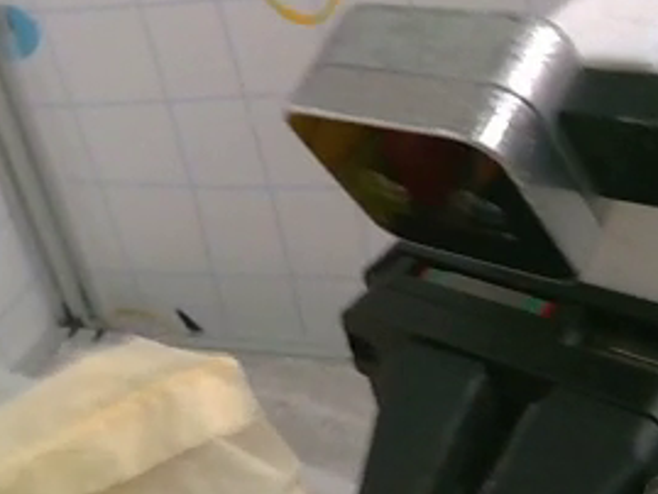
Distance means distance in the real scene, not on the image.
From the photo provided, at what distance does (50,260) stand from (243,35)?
1.010 ft

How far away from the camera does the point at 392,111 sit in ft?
0.446

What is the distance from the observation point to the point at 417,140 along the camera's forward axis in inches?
5.28

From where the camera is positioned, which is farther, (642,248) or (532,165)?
(642,248)

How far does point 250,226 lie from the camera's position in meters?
0.821

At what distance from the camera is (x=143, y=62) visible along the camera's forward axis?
75.6 cm

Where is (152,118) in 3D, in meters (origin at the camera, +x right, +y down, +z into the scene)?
(-0.146, -0.107, 0.785)

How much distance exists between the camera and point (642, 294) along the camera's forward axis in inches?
6.72

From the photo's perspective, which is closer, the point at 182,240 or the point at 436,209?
the point at 436,209

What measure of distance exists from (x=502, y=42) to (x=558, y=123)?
0.014 meters

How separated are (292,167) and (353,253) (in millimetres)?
90

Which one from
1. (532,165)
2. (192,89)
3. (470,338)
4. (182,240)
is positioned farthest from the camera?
(182,240)

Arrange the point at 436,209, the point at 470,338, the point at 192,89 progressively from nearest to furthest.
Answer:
the point at 436,209 < the point at 470,338 < the point at 192,89

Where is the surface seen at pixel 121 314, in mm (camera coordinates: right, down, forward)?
(-201, 64, 921)

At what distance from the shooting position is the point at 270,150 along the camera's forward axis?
0.769 meters

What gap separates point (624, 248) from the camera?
0.539 ft

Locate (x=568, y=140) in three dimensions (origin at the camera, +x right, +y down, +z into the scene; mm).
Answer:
(33, -15, 134)

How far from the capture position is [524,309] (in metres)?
0.181

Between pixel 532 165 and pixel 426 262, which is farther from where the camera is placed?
pixel 426 262

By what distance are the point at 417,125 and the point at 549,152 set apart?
0.018 metres

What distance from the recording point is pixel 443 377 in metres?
0.176

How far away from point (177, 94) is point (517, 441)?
2.102 feet

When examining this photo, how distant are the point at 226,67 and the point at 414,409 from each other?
0.595m
